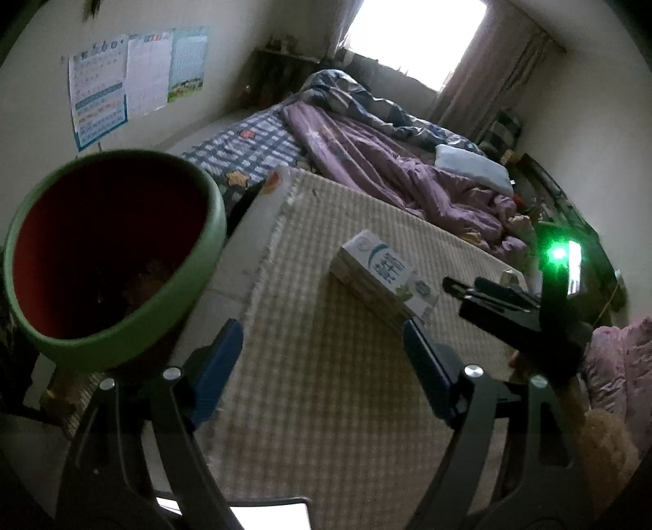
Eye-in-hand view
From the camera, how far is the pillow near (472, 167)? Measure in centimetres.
123.0 cm.
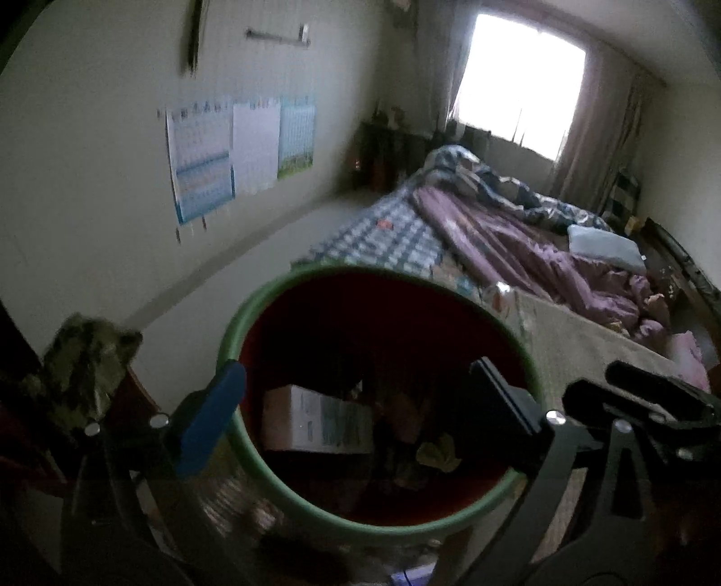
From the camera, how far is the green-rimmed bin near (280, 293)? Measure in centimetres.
22.2 cm.
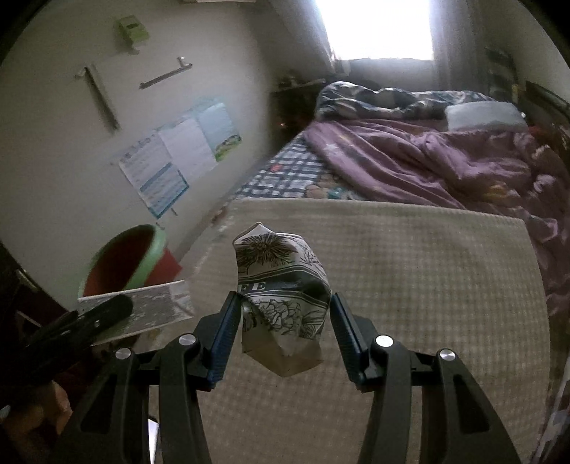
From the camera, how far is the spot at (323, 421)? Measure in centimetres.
14.2 cm.
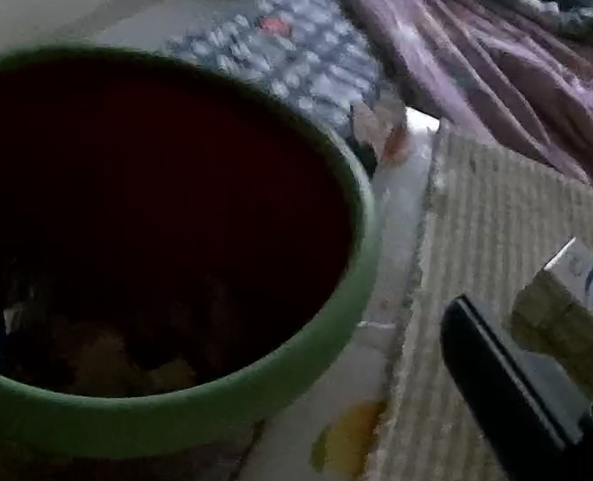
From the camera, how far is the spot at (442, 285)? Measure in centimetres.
31.8 cm.
